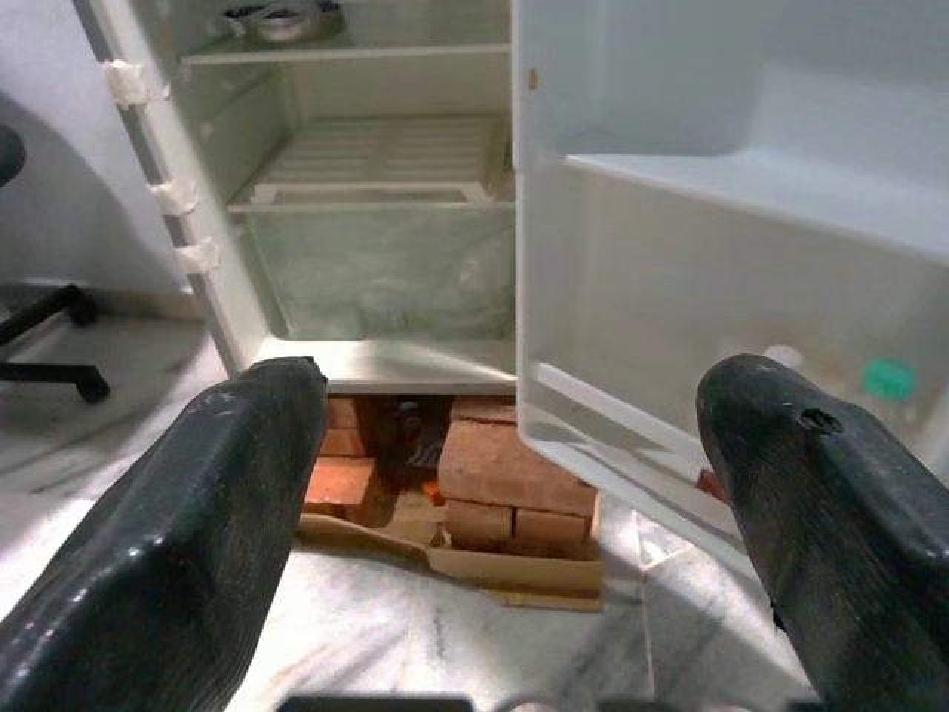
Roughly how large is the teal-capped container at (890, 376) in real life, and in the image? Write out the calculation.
Actual size ≈ 2.9 cm
Endpoints: (884, 399), (895, 361)
Size in the image = sqrt((895 - 884)^2 + (399 - 361)^2) = 40 px
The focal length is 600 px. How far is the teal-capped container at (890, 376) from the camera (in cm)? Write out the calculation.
Distance = focal length * actual size / size in the image = 600 * 2.9 / 40 = 43.5 cm
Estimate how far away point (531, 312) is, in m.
0.584
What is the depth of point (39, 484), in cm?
105.5
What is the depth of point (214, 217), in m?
0.756
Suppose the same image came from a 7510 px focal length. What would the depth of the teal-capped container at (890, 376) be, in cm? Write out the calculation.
Distance = focal length * actual size / size in the image = 7510 * 2.9 / 40 = 544.5 cm
